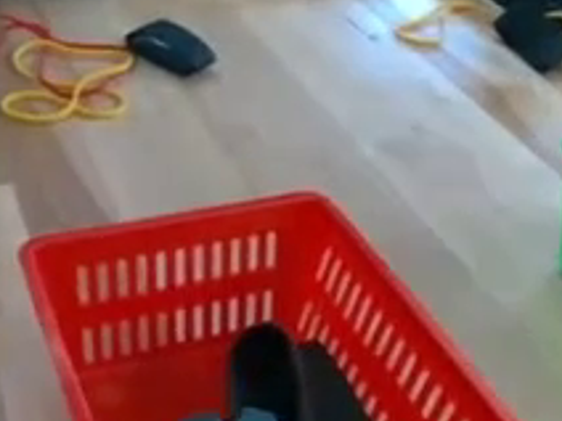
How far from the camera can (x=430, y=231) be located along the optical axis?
16.02 inches

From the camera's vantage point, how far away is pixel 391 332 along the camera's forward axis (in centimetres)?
28.0

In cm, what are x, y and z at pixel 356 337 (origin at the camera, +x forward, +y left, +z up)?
(29.7, -2.5, -4.4)

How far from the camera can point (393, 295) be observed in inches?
11.04

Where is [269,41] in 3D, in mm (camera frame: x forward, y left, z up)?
(557, 10, 105)

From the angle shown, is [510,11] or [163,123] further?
[510,11]

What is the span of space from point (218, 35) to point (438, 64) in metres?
0.135

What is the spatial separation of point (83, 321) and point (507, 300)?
18.1 cm

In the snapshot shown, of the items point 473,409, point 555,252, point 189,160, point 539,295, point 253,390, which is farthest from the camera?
point 189,160

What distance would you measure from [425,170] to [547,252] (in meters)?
0.076

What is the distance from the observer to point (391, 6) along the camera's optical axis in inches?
24.37

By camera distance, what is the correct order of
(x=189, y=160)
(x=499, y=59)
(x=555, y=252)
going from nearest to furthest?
1. (x=555, y=252)
2. (x=189, y=160)
3. (x=499, y=59)

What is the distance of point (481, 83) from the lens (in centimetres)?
53.7

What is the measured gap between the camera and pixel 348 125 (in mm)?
479

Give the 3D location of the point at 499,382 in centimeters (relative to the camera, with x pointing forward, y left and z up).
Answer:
(33.3, -8.0, -6.5)

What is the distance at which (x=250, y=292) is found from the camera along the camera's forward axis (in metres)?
0.321

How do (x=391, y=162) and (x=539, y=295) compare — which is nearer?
(x=539, y=295)

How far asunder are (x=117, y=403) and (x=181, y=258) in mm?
56

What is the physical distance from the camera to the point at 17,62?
0.499 meters

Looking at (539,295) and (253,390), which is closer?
(253,390)

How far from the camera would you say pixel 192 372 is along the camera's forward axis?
0.310m

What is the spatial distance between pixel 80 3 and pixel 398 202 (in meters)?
0.276

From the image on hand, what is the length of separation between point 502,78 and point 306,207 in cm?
27.2
